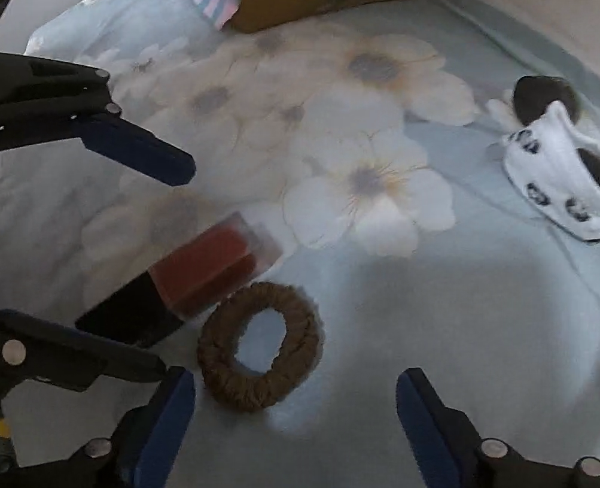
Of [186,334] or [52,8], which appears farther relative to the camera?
[52,8]

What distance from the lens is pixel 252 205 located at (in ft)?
0.545

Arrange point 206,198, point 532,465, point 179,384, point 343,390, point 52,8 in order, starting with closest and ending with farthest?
point 532,465, point 179,384, point 343,390, point 206,198, point 52,8

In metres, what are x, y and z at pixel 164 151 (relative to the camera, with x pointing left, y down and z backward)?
(0.055, -0.038, -0.140)

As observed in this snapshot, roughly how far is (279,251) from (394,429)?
8.5 cm

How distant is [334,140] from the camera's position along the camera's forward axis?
183mm

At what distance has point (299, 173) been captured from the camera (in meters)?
0.174

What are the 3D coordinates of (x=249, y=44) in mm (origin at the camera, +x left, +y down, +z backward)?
(35, -145, -237)

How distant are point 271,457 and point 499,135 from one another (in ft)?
0.657

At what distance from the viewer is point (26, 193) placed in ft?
0.613

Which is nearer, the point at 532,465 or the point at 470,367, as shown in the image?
the point at 532,465

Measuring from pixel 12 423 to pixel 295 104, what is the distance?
227mm

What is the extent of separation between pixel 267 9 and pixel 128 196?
0.576ft

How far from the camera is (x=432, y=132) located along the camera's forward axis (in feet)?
0.605

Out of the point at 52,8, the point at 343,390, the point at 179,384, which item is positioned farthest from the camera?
the point at 52,8

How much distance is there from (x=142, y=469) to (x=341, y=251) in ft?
0.369

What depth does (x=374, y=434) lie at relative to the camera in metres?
0.117

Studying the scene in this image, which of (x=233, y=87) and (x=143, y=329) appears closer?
(x=143, y=329)

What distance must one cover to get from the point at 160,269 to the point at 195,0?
29.4 centimetres

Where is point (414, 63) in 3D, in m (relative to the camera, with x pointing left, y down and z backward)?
(-0.076, -0.121, -0.216)

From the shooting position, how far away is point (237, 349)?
0.135 m

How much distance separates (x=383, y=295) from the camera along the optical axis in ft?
0.467

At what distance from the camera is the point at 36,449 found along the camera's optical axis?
115 mm
